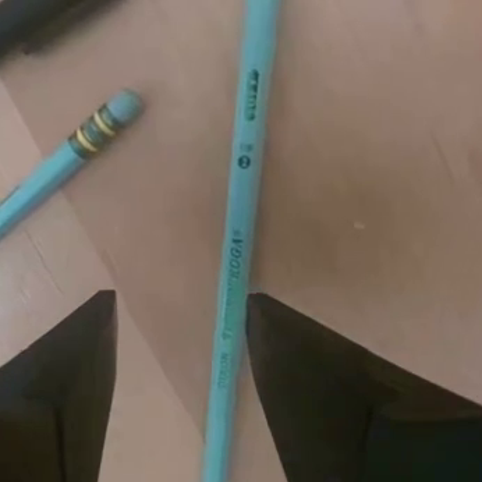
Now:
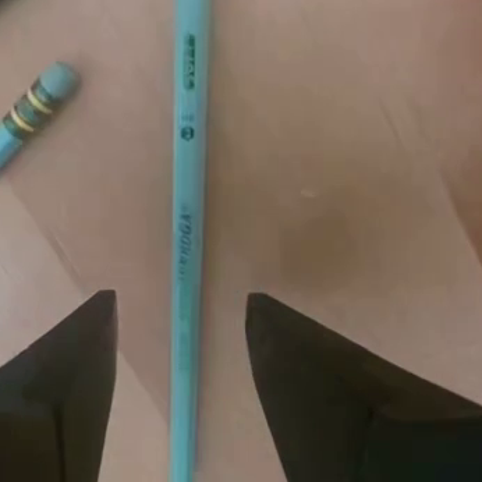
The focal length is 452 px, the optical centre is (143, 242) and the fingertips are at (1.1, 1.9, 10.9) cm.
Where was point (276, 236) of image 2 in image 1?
[323, 260]
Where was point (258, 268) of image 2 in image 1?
[300, 283]
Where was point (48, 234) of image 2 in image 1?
[99, 247]
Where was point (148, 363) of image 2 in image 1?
[186, 375]
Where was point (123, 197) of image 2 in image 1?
[176, 217]
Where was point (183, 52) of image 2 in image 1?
[246, 86]
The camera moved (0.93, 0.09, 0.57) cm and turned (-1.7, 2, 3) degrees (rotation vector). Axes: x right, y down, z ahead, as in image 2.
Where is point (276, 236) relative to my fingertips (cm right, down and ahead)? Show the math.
Same point in image 1: (323, 260)
Lens distortion: small
With the camera's turn undone = (323, 260) rotated by (1.7, -2, -3) degrees = (305, 238)
Disparity in x = 305 − 276 = 29 px
Pixels from centre = 305 − 143 = 162 px
Depth = (focal length × move right − pixels from centre × move ahead) ÷ disparity = (452 × 0.93 − 162 × 0.57) ÷ 29 = (420.36 − 92.34) ÷ 29 = 328.02 ÷ 29 = 11.3 cm
Right of the camera = (x − centre x) × depth ÷ focal length = (276 − 143) × 11.3 ÷ 452 = 3.3 cm
Down from the camera = (y − centre y) × depth ÷ focal length = (236 − 242) × 11.3 ÷ 452 = -0.2 cm
Offset = (right, down, depth) − fingertips = (3.3, -0.2, 11.3) − (1.1, 1.9, 10.9) = (2.2, -2.1, 0.4) cm
Would the fingertips close on that exact spot? maybe
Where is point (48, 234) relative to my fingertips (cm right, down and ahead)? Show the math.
Same point in image 1: (99, 247)
Lens distortion: small
With the camera's turn undone = (99, 247) rotated by (1.7, -2, -3) degrees = (83, 236)
Disparity in x = 83 − 48 = 35 px
Pixels from centre = 83 − 143 = -60 px
Depth = (focal length × move right − pixels from centre × move ahead) ÷ disparity = (452 × 0.93 − (-60) × 0.57) ÷ 35 = (420.36 − (-34.2)) ÷ 35 = 454.56 ÷ 35 = 13.0 cm
Right of the camera = (x − centre x) × depth ÷ focal length = (48 − 143) × 13.0 ÷ 452 = -2.7 cm
Down from the camera = (y − centre y) × depth ÷ focal length = (234 − 242) × 13.0 ÷ 452 = -0.2 cm
Offset = (right, down, depth) − fingertips = (-2.7, -0.2, 13.0) − (1.1, 1.9, 10.9) = (-3.8, -2.1, 2.1) cm
Would the fingertips close on that exact spot? no
